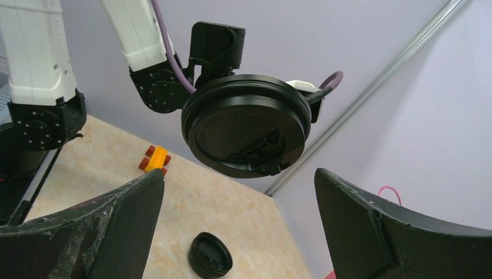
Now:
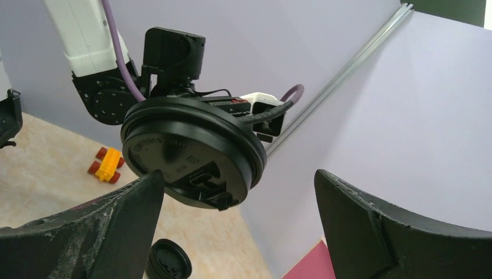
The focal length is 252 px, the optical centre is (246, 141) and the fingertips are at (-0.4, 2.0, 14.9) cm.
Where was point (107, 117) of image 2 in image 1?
[159, 106]
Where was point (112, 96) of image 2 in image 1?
[164, 86]
